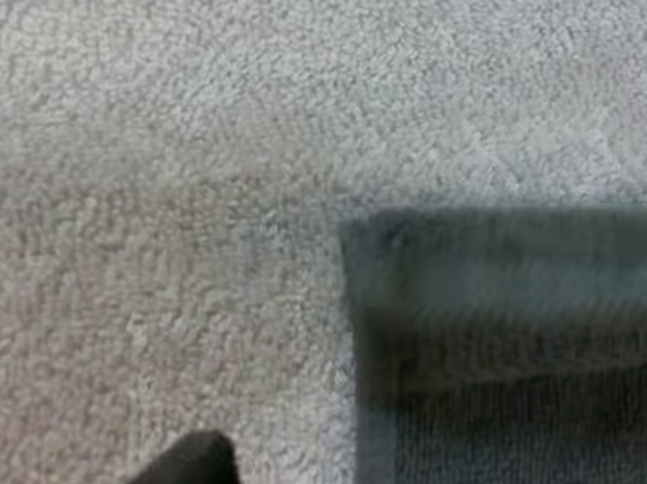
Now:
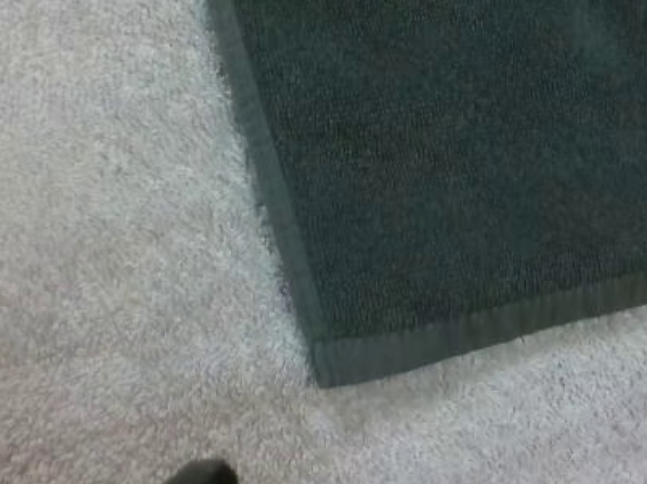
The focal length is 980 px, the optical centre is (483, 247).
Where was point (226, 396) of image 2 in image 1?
out of view
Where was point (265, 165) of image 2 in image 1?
out of view
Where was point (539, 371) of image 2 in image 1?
out of view
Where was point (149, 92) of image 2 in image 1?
out of view
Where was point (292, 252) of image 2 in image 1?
out of view
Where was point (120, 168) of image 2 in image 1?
out of view
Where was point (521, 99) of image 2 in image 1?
out of view
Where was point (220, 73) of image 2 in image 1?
out of view
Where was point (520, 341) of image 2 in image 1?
out of view
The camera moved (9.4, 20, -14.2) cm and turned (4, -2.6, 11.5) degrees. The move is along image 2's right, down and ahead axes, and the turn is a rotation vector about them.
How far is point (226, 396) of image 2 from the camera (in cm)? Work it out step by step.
In image 1: out of view, so can't triangulate
Depth ~ 29.6 cm
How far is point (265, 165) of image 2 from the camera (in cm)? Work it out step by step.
In image 1: out of view, so can't triangulate
Depth ~ 31.4 cm
